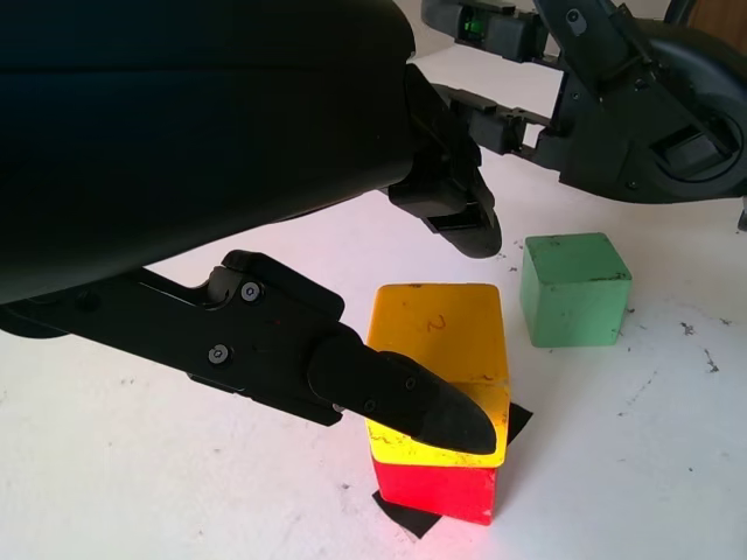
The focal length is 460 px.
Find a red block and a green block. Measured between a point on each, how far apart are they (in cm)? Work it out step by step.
Red block: pixel (458, 492), depth ~ 18.5 cm
Green block: pixel (577, 279), depth ~ 24.4 cm
Gap across the image ~ 11.4 cm
Depth gap = 24.4 - 18.5 = 5.9 cm
Total distance = sqrt(gap across the image**2 + depth gap**2) = sqrt(11.4**2 + 5.9**2) = 12.8 cm
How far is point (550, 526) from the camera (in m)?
0.195
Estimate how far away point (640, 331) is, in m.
0.272
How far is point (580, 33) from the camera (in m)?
0.190
